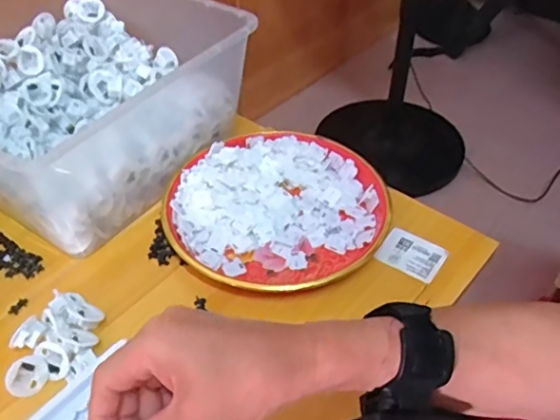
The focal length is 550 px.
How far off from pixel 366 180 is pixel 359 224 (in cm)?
5.7

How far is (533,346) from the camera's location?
34.5 centimetres

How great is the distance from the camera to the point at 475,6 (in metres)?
1.693

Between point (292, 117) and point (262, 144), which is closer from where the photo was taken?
point (262, 144)

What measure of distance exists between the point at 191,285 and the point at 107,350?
0.101 meters

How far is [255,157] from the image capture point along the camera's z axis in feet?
1.931

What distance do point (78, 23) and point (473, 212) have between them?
90.4cm

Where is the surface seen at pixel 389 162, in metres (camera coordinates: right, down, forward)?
(0.244, -0.105, 1.270)

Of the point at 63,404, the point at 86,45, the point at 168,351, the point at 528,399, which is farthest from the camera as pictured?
the point at 86,45

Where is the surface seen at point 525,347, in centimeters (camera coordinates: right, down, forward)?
(15.2, 8.6, 34.5)

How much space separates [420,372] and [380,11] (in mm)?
1396

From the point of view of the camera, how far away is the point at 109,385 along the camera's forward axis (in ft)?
0.993

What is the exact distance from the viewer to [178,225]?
1.736 ft

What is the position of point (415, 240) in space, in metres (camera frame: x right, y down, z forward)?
(0.131, 0.031, 0.540)

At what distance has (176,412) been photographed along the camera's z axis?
0.973ft

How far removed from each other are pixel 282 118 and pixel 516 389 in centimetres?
133.1

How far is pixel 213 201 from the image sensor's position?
0.545 metres

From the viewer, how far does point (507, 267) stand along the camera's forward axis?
1209mm

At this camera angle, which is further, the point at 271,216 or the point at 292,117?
the point at 292,117

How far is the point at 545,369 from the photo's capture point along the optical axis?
34.7 centimetres

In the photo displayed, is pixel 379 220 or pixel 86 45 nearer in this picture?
pixel 379 220

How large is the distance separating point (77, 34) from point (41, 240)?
26.4 centimetres

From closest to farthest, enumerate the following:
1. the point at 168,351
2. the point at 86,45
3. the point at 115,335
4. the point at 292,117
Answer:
the point at 168,351 → the point at 115,335 → the point at 86,45 → the point at 292,117
